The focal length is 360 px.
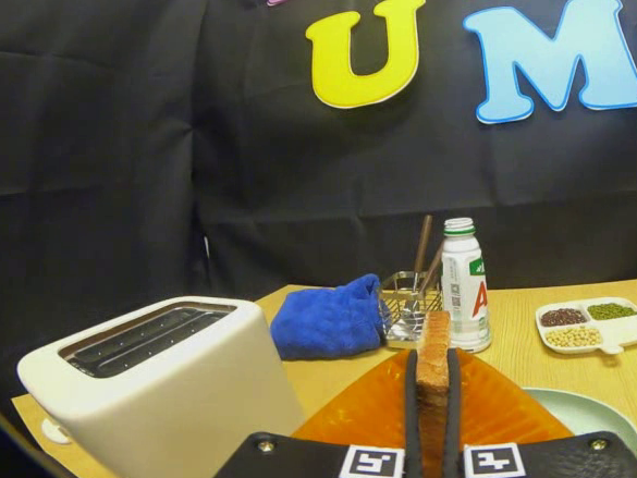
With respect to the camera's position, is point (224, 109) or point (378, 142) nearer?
point (378, 142)

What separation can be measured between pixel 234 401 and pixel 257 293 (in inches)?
31.96

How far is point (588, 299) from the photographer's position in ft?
1.466

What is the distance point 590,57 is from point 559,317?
22.16 inches

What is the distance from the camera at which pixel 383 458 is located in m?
0.067

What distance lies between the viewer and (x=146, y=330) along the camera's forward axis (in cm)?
25.5

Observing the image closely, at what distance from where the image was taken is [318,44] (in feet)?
2.612

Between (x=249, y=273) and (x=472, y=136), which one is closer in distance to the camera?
(x=472, y=136)

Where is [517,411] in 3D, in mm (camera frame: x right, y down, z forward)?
(52, 60, 81)

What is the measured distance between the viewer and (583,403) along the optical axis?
0.701 feet

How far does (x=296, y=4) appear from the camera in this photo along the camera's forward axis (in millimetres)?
829

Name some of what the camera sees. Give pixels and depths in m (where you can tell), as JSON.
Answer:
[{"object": "wire holder", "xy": [407, 309]}, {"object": "bread slice", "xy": [433, 356]}, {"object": "bottle", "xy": [466, 285], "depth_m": 0.412}]

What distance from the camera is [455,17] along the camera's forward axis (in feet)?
1.946

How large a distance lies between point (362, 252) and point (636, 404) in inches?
25.64

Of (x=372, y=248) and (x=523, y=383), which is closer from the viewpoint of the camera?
(x=523, y=383)

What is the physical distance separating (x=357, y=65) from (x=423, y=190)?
0.377 m

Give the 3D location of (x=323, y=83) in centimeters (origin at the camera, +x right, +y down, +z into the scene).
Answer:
(-1.0, -42.7, 79.7)

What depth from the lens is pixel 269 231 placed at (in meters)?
0.949
